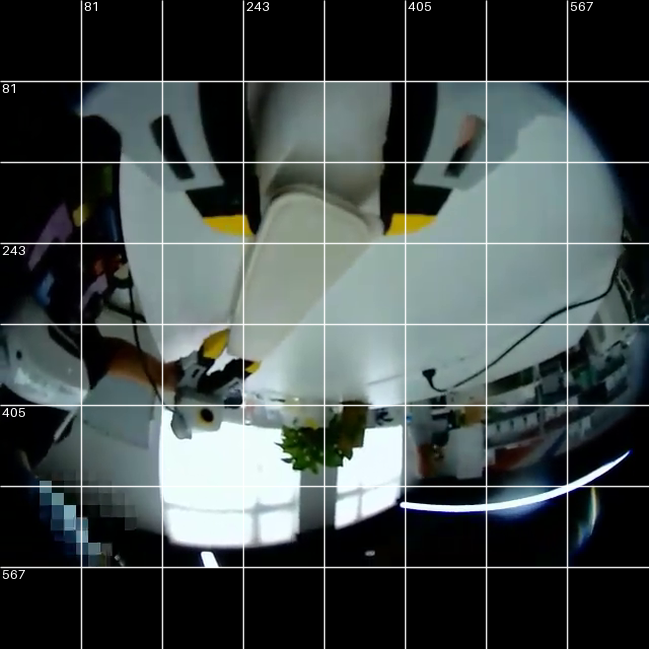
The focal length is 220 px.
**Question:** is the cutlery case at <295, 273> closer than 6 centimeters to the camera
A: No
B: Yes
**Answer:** A

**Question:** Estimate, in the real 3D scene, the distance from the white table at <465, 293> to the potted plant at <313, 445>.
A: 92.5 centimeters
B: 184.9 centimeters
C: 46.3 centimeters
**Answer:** A

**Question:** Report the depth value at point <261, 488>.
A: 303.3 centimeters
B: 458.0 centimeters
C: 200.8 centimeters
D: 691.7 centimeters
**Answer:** C

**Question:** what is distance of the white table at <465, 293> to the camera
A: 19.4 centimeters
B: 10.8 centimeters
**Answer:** A

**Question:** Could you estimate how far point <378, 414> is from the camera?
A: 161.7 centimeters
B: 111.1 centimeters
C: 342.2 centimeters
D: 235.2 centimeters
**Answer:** C

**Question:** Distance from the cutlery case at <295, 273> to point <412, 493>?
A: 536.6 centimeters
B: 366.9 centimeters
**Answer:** A

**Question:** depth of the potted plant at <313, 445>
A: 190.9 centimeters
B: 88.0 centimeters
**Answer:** B

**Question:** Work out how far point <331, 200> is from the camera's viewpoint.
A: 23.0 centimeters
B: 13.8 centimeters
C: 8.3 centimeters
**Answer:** C

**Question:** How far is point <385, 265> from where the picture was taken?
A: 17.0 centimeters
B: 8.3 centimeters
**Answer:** A

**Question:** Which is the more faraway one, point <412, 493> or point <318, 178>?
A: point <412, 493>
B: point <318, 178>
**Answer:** A

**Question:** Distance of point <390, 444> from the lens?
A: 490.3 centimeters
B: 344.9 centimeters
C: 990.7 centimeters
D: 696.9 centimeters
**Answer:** B

